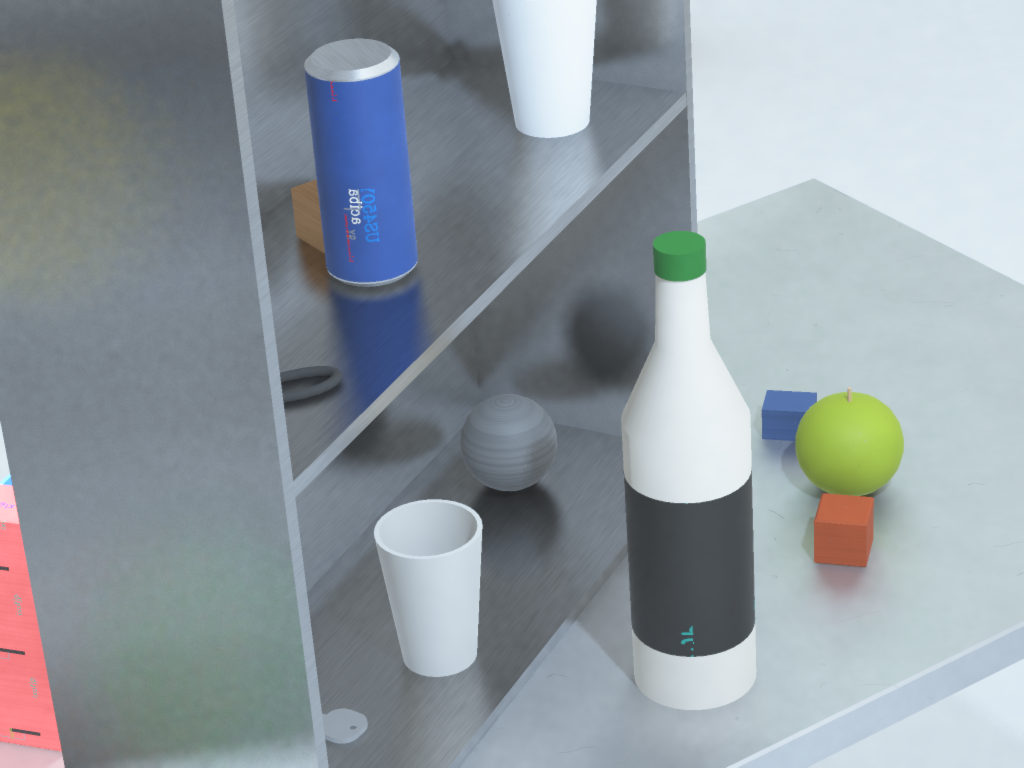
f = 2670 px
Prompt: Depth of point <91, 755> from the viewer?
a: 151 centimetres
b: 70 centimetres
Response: a: 151 centimetres

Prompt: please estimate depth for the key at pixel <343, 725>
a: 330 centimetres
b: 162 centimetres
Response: b: 162 centimetres

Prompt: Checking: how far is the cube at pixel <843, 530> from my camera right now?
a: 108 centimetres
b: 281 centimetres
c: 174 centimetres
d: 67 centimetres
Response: c: 174 centimetres

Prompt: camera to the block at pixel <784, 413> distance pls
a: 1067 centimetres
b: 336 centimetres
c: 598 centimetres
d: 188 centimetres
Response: d: 188 centimetres

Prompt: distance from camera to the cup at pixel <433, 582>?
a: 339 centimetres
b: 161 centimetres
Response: b: 161 centimetres

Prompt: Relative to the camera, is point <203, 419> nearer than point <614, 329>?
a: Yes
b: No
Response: a: Yes

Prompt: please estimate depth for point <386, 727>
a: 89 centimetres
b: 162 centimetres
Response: b: 162 centimetres

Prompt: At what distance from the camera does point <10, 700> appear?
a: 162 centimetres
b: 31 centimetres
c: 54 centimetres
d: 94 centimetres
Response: a: 162 centimetres

